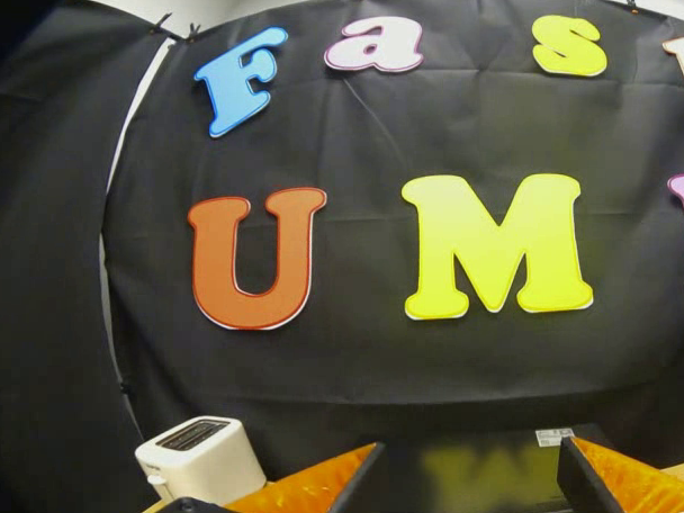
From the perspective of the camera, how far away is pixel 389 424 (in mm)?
559

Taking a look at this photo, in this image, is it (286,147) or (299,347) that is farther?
(286,147)

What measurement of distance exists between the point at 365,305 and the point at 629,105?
738mm

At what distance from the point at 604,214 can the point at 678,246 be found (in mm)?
175

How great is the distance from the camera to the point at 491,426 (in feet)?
1.672

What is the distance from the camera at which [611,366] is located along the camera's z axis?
18.28 inches

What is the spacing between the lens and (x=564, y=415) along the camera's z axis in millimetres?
475

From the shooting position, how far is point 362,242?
646 millimetres

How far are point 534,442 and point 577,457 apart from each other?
11.21 inches

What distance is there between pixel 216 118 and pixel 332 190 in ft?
1.296

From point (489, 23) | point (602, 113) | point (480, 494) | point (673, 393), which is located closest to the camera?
point (480, 494)

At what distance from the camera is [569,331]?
0.505 m

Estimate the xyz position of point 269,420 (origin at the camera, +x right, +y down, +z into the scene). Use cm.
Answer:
(-16.4, 33.7, 61.9)

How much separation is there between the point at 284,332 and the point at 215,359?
0.557 ft

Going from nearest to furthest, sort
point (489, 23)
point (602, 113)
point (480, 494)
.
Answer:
point (480, 494) < point (602, 113) < point (489, 23)

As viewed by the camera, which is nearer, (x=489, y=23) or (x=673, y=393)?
(x=673, y=393)

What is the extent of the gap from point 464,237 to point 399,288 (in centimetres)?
15.1

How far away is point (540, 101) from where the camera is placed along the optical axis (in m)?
0.602

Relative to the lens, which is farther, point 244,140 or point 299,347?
point 244,140

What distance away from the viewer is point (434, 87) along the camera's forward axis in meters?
0.669

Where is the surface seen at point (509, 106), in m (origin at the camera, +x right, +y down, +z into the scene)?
(0.307, -0.361, 0.620)

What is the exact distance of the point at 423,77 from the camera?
0.680m

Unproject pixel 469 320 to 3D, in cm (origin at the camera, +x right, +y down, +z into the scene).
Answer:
(21.1, 12.1, 56.4)
